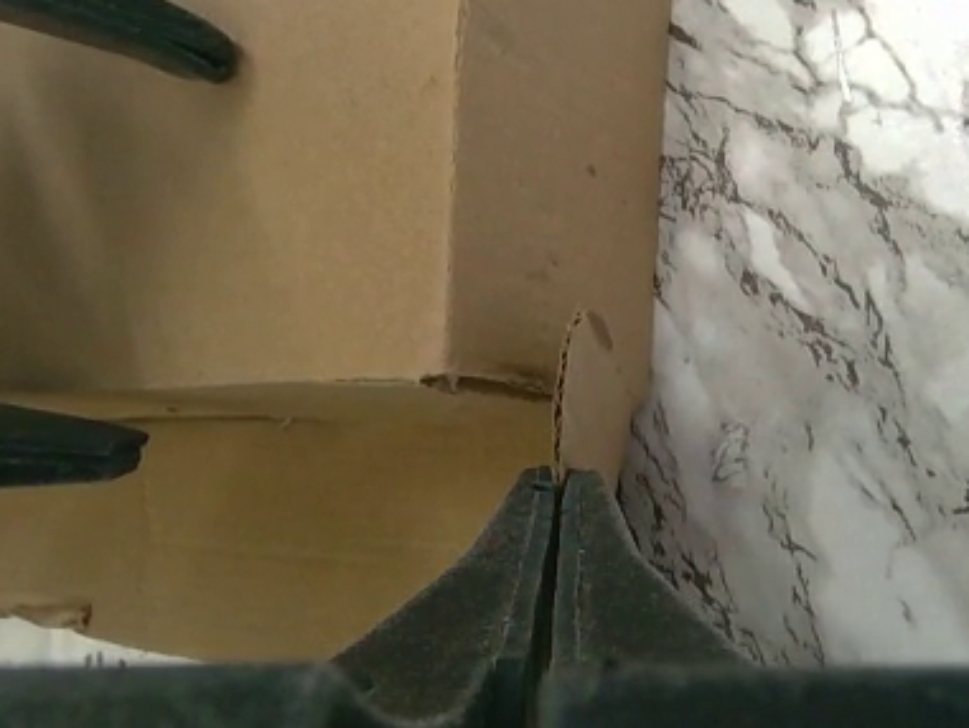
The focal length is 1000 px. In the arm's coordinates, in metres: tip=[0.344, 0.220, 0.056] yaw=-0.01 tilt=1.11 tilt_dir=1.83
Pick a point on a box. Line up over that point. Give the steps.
Box: pixel (321, 268)
Spot straight below the gripper: (686, 501)
Gap right in the picture ≈ -0.031 m
Gap up in the picture ≈ 0.035 m
Picture right, in the arm's axes = (cos(yaw), sin(yaw)) = (cos(-0.01), sin(-0.01)) = (1.000, -0.010)
Picture up, in the arm's axes = (-sin(yaw), cos(yaw)) = (0.010, 1.000)
Move = gap right × picture right + gap up × picture up = -0.031 × (1.000, -0.010) + 0.035 × (0.010, 1.000) = (-0.031, 0.035) m
Target = tip + move = (0.344, 0.220) + (-0.031, 0.035) = (0.313, 0.255) m
Length of the move = √((-0.031)² + 0.035²) = 0.047 m
Lined up already (within 0.02 m)? 0.047 ≥ 0.02, so no
